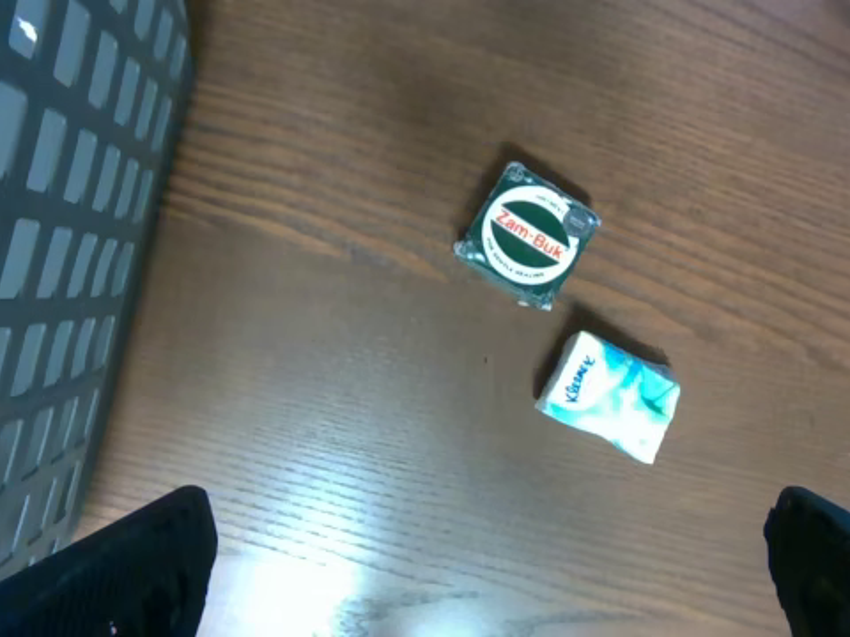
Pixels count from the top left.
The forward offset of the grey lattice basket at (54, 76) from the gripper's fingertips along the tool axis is 122mm.
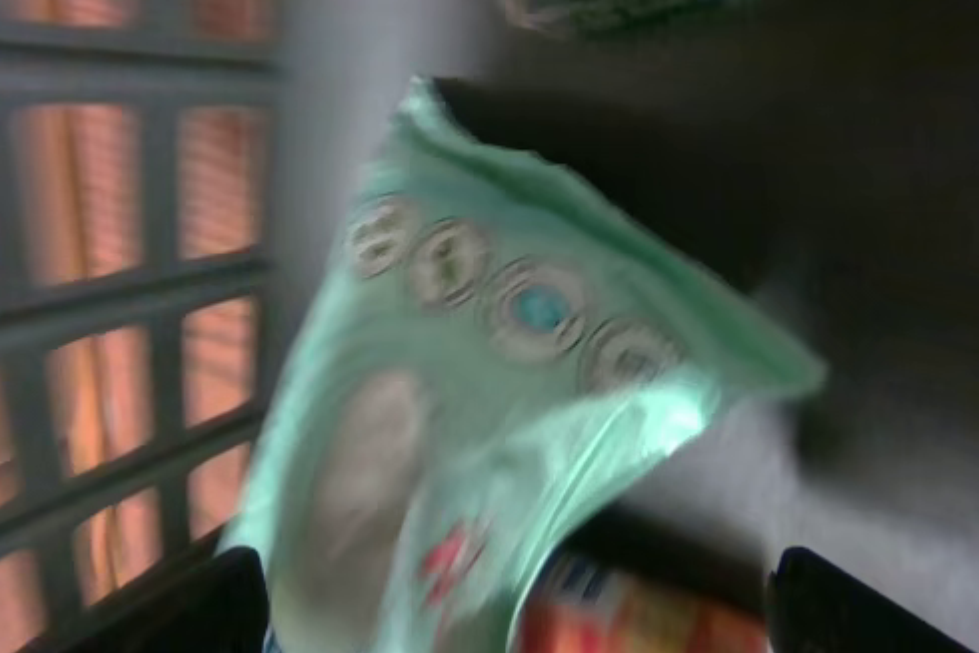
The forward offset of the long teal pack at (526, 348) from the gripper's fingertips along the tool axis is 8mm.
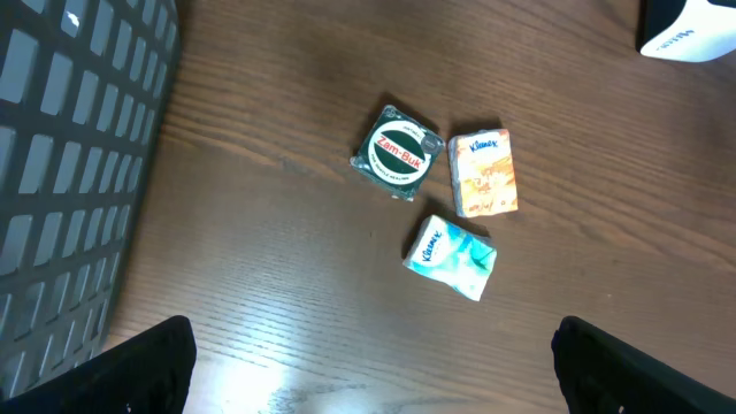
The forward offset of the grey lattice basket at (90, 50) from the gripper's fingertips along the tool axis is 122mm.
